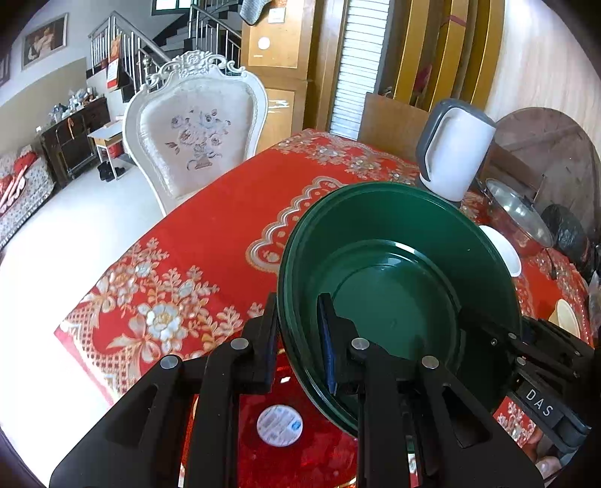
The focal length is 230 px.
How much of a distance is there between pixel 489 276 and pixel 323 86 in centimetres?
109.3

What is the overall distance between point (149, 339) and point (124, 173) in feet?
7.988

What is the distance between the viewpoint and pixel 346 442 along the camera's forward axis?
0.166m

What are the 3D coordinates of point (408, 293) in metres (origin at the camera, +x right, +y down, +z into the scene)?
(0.092, 0.040, 0.174)

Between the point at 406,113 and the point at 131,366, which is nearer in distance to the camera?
the point at 131,366

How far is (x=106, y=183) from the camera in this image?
1.701 metres

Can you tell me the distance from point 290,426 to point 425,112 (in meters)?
1.128

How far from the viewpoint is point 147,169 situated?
59.2 cm

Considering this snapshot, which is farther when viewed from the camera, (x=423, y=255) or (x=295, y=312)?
(x=423, y=255)

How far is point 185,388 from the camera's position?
0.063 meters

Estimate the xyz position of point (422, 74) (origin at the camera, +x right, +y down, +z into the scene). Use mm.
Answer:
(561, -774, 721)

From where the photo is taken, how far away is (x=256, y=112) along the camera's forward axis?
0.696 meters

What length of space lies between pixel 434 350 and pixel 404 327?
0.033m

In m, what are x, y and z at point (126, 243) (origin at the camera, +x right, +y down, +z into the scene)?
(-1.144, -0.015, 1.238)

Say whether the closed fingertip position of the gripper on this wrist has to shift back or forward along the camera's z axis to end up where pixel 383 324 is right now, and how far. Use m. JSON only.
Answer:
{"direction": "forward", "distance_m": 0.029}

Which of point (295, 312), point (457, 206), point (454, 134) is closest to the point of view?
point (295, 312)

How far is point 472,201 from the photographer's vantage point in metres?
0.524

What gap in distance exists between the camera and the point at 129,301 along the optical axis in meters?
0.243

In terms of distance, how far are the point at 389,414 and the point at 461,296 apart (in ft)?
0.538

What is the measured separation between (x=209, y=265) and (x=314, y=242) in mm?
209

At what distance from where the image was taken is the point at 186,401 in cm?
6.0

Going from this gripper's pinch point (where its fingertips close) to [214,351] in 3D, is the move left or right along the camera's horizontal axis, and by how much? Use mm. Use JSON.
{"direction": "left", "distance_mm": 29}

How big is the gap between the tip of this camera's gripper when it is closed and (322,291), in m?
0.037

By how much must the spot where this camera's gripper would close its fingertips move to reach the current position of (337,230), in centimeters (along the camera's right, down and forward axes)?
(2.8, -4.6, 3.0)

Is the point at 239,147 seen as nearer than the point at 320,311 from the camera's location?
No

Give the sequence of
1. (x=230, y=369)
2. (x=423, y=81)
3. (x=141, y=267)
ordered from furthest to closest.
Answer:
(x=423, y=81), (x=141, y=267), (x=230, y=369)

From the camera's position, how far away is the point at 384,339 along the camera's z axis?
15.2cm
